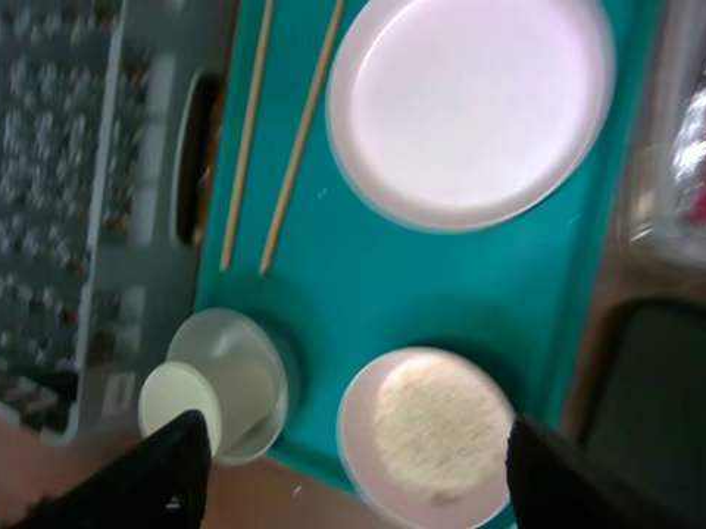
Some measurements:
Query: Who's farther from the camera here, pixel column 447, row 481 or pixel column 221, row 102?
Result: Pixel column 221, row 102 is the farther one.
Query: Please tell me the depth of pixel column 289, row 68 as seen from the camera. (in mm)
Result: Roughly 392 millimeters.
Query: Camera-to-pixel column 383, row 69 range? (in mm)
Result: Pixel column 383, row 69 sits about 349 millimeters away.
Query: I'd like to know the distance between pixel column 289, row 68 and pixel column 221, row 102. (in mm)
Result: Best guess: 74 millimeters.
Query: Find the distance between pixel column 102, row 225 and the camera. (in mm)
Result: About 359 millimeters.
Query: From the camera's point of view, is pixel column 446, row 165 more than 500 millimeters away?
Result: No.
